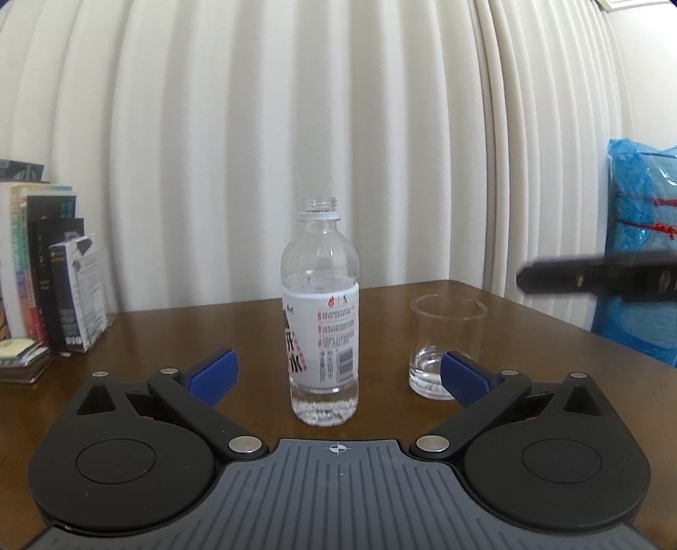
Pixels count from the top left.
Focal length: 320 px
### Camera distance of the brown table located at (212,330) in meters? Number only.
0.442

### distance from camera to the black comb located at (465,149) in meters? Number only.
Black comb not found

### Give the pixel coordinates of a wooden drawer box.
Not in frame

